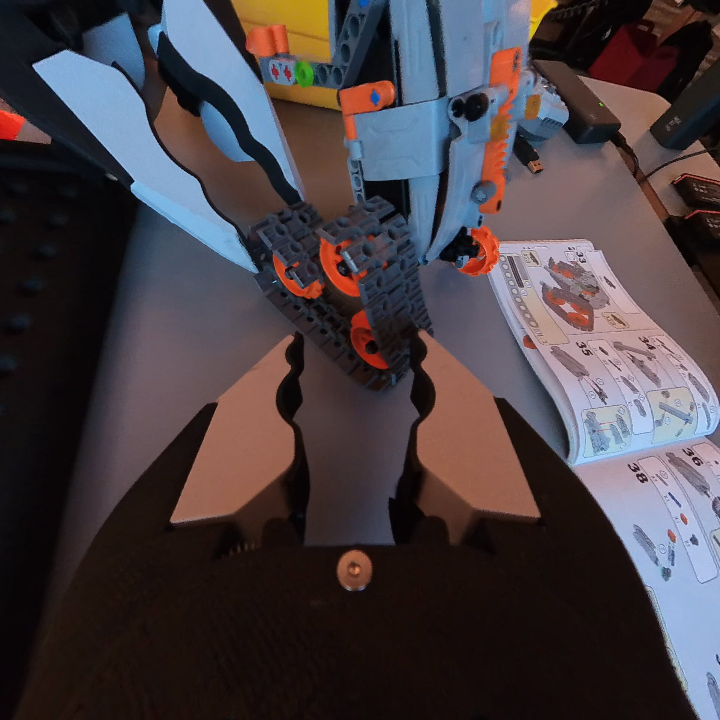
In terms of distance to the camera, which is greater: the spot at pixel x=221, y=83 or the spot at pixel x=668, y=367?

spot at pixel x=668, y=367

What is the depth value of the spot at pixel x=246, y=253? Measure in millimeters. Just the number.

162

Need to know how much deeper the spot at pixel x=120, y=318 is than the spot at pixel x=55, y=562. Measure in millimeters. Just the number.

46

